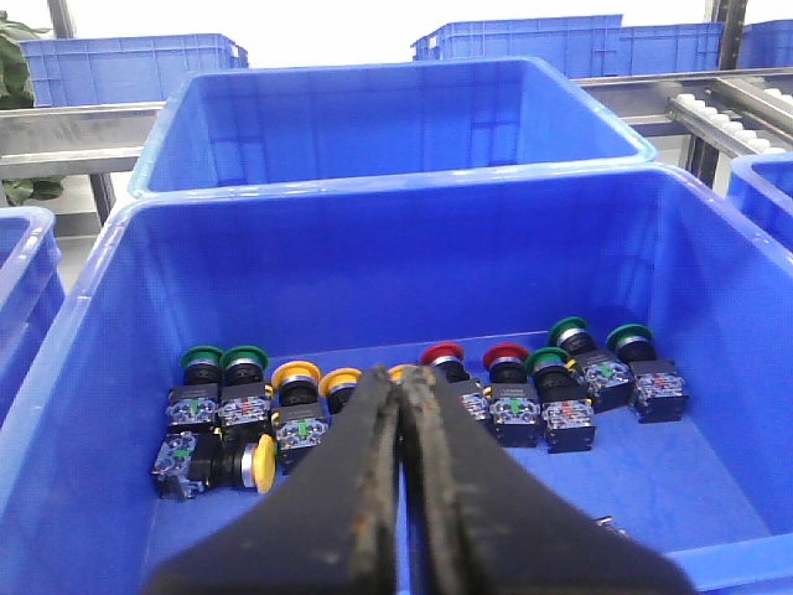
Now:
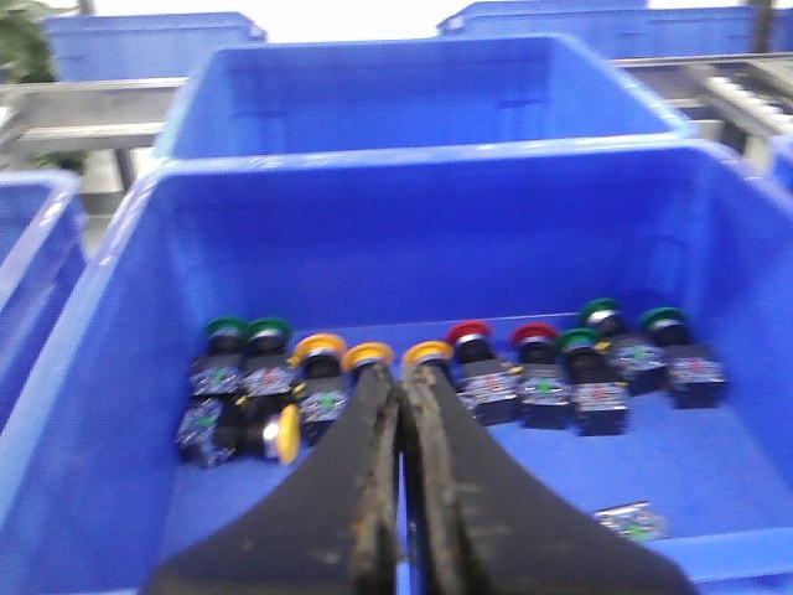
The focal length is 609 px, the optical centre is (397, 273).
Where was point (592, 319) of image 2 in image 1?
[561, 337]
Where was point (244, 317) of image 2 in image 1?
[220, 346]
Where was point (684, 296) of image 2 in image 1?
[649, 313]
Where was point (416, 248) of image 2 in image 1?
[390, 272]
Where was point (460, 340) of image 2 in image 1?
[433, 362]
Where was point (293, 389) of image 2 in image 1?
[269, 417]
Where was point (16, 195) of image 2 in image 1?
out of view
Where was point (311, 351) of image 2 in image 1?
[287, 378]
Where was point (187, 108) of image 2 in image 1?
[163, 137]
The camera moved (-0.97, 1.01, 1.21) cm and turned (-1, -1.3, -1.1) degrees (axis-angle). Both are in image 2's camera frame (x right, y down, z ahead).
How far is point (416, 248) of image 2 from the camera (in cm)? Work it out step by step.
In image 1: (390, 272)
Lens distortion: small
Corrected for the turn = (390, 272) rotated by (1, 1.3, 1.1) degrees = (404, 261)
Disparity in y = 261 − 248 = 13 px
Pixels from centre = 261 − 273 = -12 px
Depth = (focal length × move down − pixels from centre × move ahead) ÷ disparity = (609 × 1.01 − (-12) × 1.21) ÷ 13 = (615.09 − (-14.52)) ÷ 13 = 629.61 ÷ 13 = 48.4 cm
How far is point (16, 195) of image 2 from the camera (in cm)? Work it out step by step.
In image 1: out of view, so can't triangulate
Estimated depth ≈ 41.6 cm
